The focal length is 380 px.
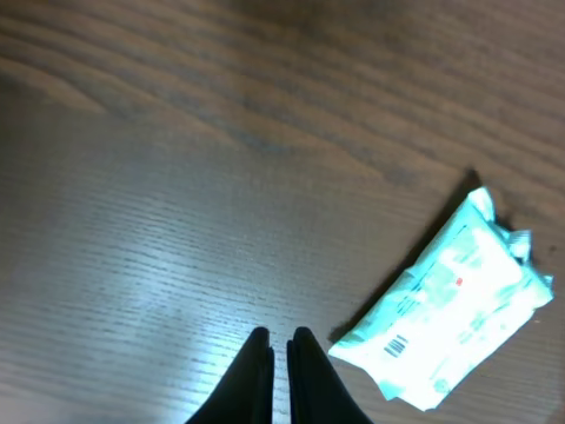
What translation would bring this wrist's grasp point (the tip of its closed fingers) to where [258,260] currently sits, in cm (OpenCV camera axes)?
(-1.2, -0.4, 13.6)

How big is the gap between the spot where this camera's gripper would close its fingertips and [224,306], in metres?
0.15

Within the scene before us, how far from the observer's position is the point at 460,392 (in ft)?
0.88

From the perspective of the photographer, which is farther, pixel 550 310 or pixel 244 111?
pixel 550 310

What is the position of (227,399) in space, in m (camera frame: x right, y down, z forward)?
(-0.009, 0.030, 0.060)

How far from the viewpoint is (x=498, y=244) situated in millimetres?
222

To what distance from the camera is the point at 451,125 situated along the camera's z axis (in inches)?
8.98

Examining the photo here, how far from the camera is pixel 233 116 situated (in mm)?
213

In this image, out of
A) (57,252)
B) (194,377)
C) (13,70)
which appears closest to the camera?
(13,70)

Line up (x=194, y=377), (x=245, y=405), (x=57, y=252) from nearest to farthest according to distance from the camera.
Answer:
(x=245, y=405), (x=57, y=252), (x=194, y=377)

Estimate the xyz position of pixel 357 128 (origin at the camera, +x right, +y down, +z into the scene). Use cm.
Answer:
(4.3, -4.8, 22.2)

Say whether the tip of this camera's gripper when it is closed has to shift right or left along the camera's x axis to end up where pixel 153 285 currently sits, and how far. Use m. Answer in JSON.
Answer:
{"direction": "left", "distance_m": 0.075}

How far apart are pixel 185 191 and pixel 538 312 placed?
24.8 centimetres

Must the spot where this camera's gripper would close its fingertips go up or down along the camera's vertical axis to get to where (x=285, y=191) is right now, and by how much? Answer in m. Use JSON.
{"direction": "up", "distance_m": 0.046}

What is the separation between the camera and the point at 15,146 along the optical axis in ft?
0.67

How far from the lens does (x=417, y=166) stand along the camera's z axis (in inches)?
9.09

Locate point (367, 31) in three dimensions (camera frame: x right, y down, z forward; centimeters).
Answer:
(4.7, -10.0, 21.2)

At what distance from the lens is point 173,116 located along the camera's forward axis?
0.21m

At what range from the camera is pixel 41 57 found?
19.6 cm

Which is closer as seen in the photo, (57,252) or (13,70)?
(13,70)

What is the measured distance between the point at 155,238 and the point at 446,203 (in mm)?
177

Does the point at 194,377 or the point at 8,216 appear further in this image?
the point at 194,377

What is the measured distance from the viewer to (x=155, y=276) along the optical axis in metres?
0.23

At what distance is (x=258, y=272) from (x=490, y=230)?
138 mm

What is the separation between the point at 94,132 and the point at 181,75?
0.186 feet

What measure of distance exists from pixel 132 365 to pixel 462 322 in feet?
0.67

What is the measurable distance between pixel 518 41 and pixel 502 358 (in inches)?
8.11
